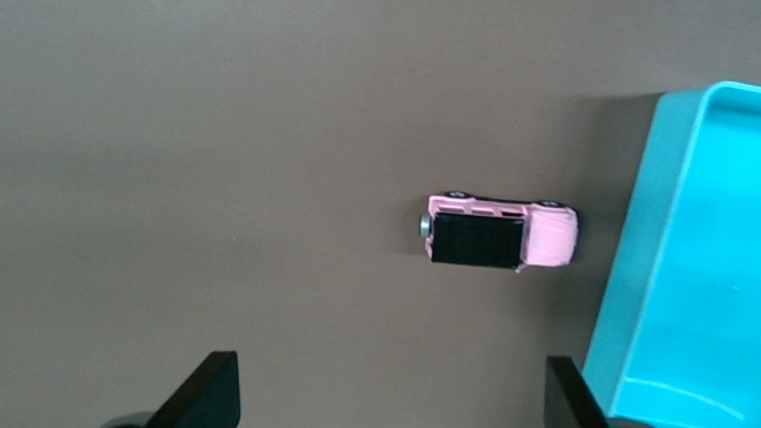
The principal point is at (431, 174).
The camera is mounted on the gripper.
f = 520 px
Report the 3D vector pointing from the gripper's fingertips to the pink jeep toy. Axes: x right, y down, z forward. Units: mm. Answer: (39, -19, 226)
